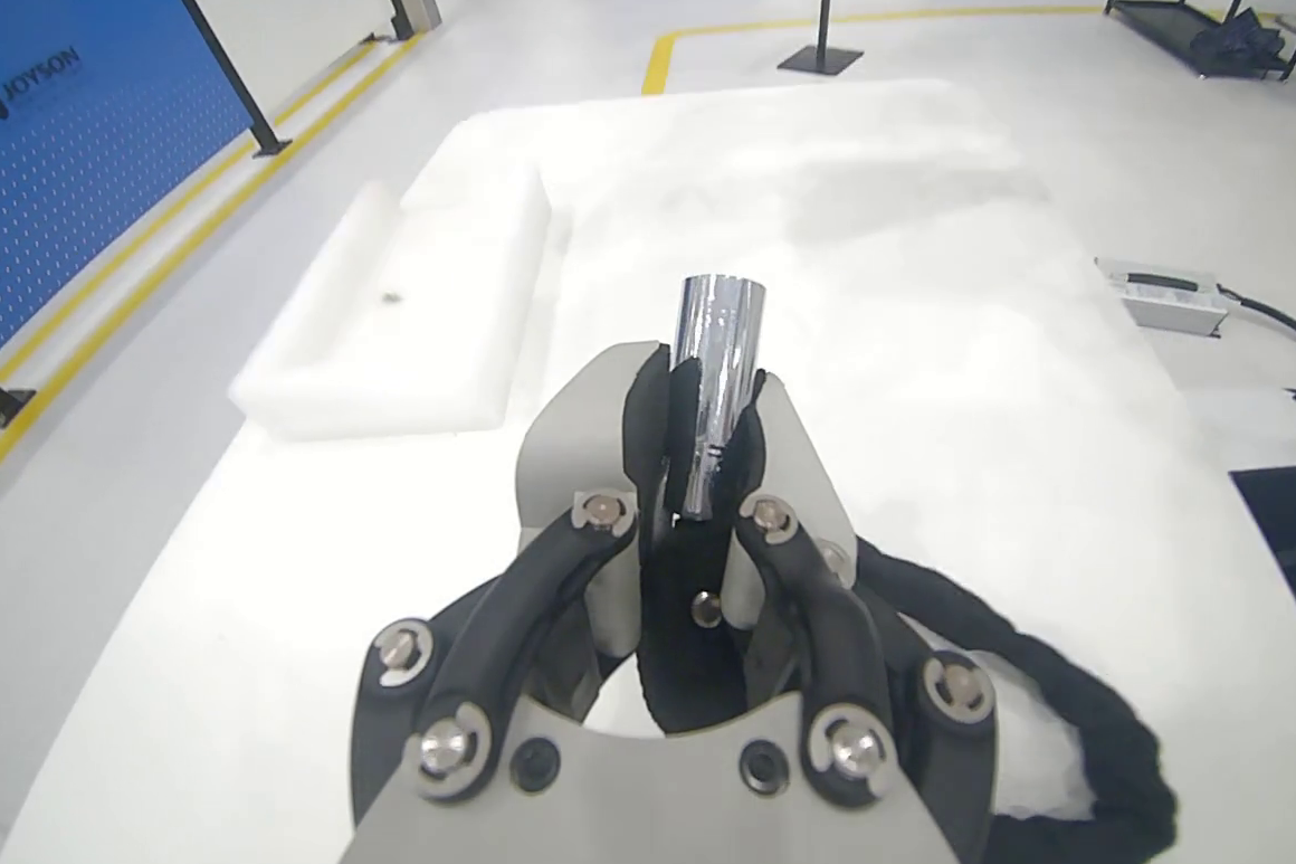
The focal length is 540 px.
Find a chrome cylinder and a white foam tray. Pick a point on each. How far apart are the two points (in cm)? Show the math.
Chrome cylinder: at (713, 383), depth ≈ 11.0 cm
White foam tray: at (416, 329), depth ≈ 38.3 cm
Difference in the image plane ≈ 18.9 cm
Depth difference = 38.3 − 11.0 = 27.3 cm
Total distance = √(difference in the image plane² + depth difference²) = √(18.9² + 27.3²) = 33.2 cm
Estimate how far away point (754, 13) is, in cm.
275.2
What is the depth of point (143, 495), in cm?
112.5
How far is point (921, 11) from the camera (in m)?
2.56
